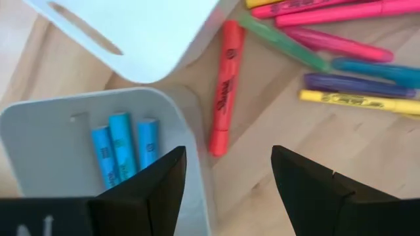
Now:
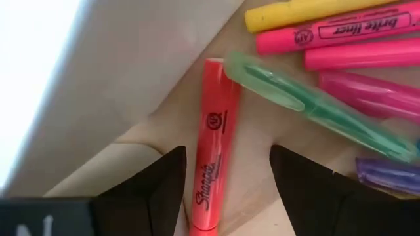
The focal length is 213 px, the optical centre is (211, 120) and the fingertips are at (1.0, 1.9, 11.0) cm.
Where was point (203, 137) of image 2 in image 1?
[223, 64]
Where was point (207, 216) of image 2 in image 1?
[224, 119]
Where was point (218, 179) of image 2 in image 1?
[231, 92]
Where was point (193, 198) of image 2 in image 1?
[215, 108]
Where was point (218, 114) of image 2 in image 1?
[232, 49]
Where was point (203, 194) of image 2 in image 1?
[222, 102]
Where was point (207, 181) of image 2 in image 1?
[224, 93]
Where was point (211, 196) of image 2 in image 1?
[227, 103]
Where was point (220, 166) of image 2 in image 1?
[233, 83]
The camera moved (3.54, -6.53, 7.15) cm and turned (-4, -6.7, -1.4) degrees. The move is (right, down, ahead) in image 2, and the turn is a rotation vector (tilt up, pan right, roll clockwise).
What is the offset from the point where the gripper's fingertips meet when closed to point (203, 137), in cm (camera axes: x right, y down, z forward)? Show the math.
Same point in image 1: (223, 64)
Lens distortion: small
Corrected for the turn = (223, 64) rotated by (4, 6.7, 1.4) degrees = (250, 47)
Disparity in y = 47 − 137 = -90 px
Pixels from centre = 47 − 120 = -73 px
Depth = (focal length × move down − pixels from centre × move ahead) ÷ disparity = (213 × (-6.53) − (-73) × 7.15) ÷ (-90) = (-1390.89 − (-521.95)) ÷ (-90) = -868.94 ÷ (-90) = 9.7 cm
Right of the camera = (x − centre x) × depth ÷ focal length = (203 − 211) × 9.7 ÷ 213 = -0.4 cm
Down from the camera = (y − centre y) × depth ÷ focal length = (137 − 120) × 9.7 ÷ 213 = 0.8 cm
Offset = (right, down, depth) − fingertips = (-0.4, 0.8, 9.7) − (1.0, 1.9, 11.0) = (-1.4, -1.1, -1.3) cm
Would the fingertips close on that exact spot? maybe
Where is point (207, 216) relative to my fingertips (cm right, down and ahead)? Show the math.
Same point in image 1: (224, 119)
Lens distortion: small
Corrected for the turn = (224, 119) rotated by (4, 6.7, 1.4) degrees = (250, 105)
Disparity in y = 105 − 216 = -111 px
Pixels from centre = 105 − 120 = -15 px
Depth = (focal length × move down − pixels from centre × move ahead) ÷ disparity = (213 × (-6.53) − (-15) × 7.15) ÷ (-111) = (-1390.89 − (-107.25)) ÷ (-111) = -1283.64 ÷ (-111) = 11.6 cm
Right of the camera = (x − centre x) × depth ÷ focal length = (207 − 211) × 11.6 ÷ 213 = -0.2 cm
Down from the camera = (y − centre y) × depth ÷ focal length = (216 − 120) × 11.6 ÷ 213 = 5.2 cm
Offset = (right, down, depth) − fingertips = (-0.2, 5.2, 11.6) − (1.0, 1.9, 11.0) = (-1.2, 3.3, 0.6) cm
Would the fingertips close on that exact spot? no
